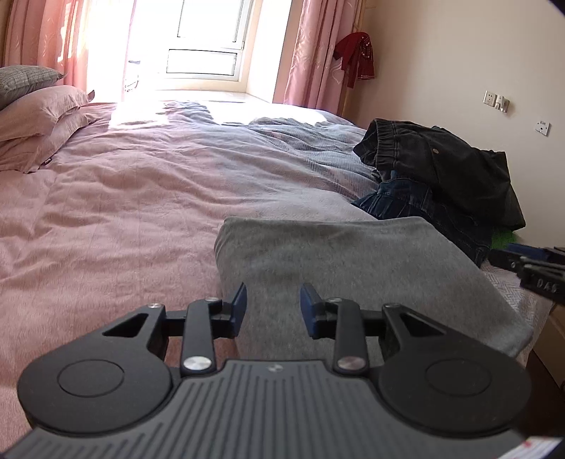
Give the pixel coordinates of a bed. (106, 212)
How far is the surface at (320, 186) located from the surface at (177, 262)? about 14.3 in
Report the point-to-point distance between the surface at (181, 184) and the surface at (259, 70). about 83.5 in
